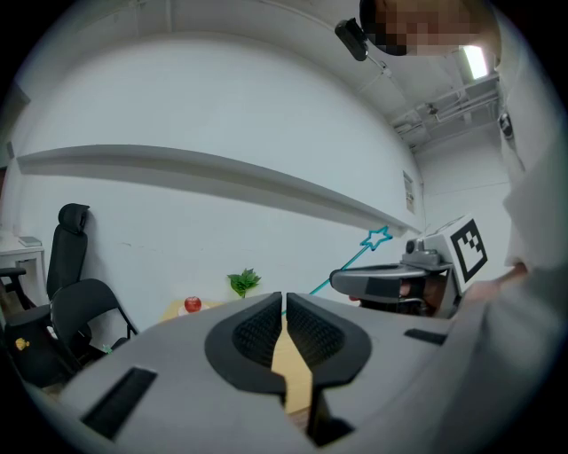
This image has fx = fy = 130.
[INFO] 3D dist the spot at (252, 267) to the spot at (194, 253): 13 inches
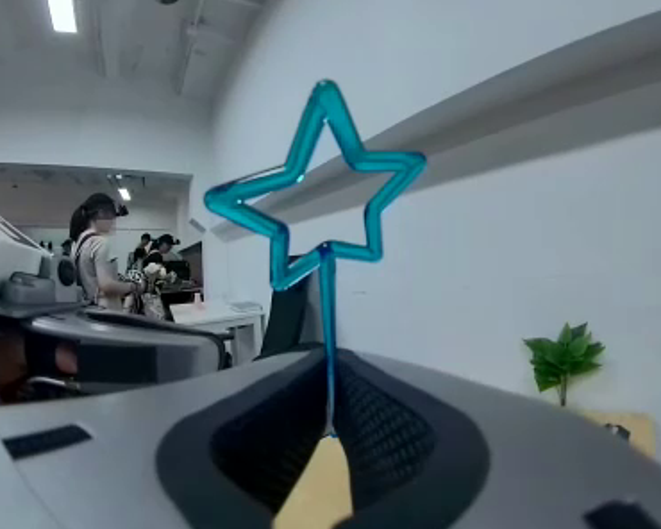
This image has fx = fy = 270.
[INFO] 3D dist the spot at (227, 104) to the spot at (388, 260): 95 inches
